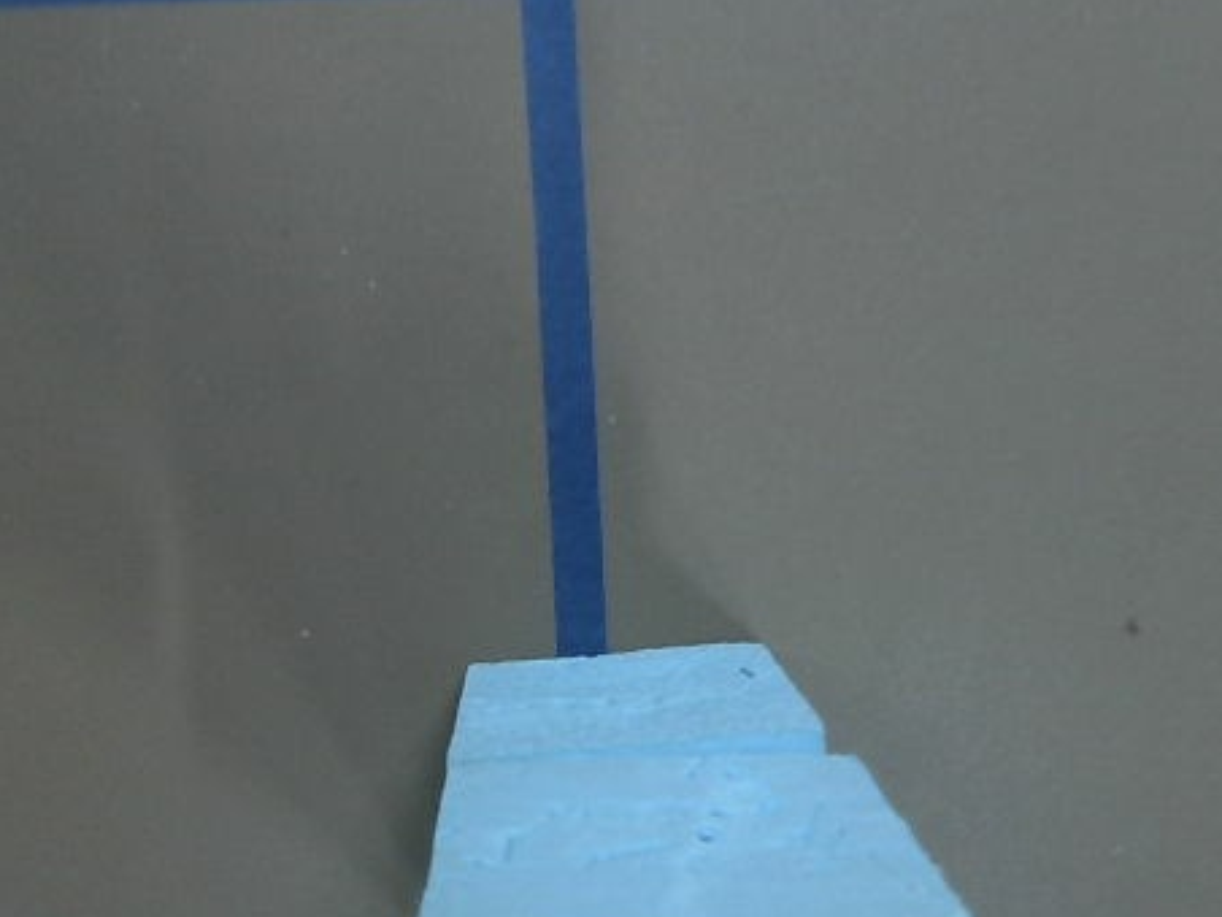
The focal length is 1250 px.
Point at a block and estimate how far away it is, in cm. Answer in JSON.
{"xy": [690, 699], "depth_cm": 20.8}
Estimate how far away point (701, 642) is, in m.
0.245
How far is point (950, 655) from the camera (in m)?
0.249
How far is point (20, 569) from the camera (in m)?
0.233
